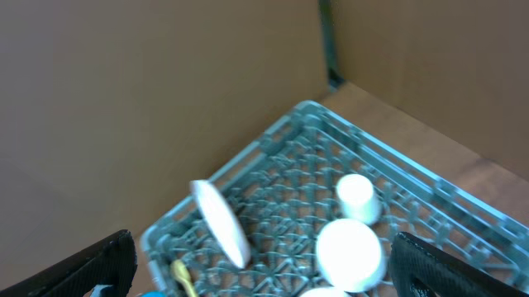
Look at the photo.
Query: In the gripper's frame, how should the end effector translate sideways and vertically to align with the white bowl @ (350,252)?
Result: Move the gripper 14.0 cm right and 26.2 cm down.
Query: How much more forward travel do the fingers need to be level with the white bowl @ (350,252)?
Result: About 25.1 cm, forward only.
